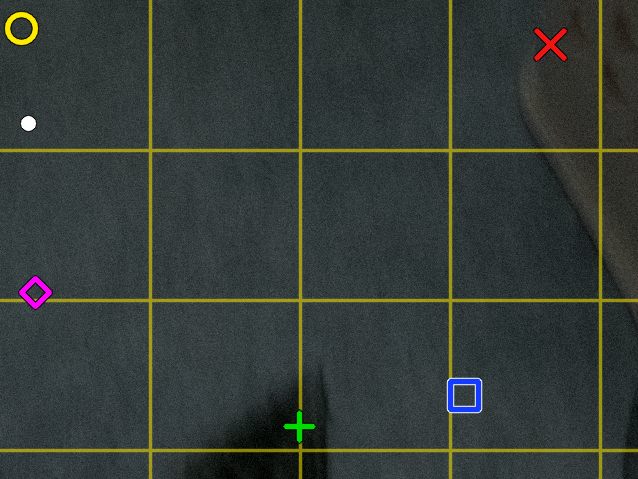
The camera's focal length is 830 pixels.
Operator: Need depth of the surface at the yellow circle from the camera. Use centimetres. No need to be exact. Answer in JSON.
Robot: {"answer_cm": 28}
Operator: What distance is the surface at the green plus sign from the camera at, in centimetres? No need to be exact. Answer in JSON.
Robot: {"answer_cm": 12}
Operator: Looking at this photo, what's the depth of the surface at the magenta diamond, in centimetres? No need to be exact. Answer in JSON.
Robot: {"answer_cm": 23}
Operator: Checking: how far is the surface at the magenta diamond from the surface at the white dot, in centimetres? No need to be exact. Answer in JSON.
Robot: {"answer_cm": 6}
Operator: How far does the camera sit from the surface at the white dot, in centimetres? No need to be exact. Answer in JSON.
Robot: {"answer_cm": 26}
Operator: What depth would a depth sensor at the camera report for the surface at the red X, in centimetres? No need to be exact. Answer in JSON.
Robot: {"answer_cm": 20}
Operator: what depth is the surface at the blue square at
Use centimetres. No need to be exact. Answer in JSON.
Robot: {"answer_cm": 20}
